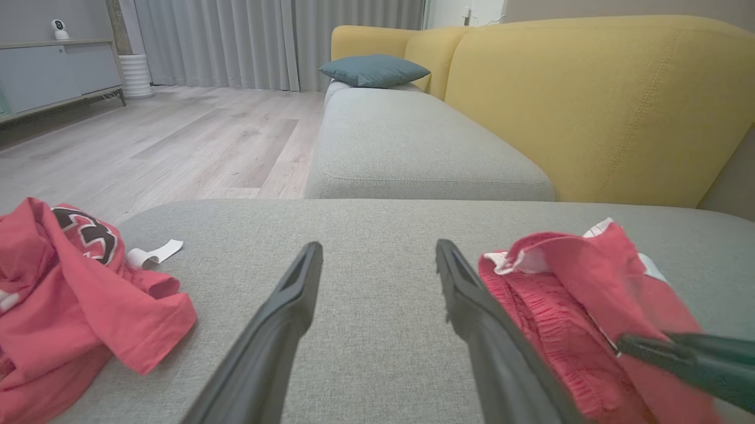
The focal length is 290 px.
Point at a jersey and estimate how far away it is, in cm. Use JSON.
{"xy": [76, 294], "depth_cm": 18.3}
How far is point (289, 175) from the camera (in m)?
1.373
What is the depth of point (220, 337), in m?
0.214
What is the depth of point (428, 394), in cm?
18.8
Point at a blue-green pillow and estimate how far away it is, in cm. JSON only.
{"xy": [374, 68], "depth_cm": 156.5}
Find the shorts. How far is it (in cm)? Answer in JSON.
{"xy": [548, 294], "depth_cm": 19.3}
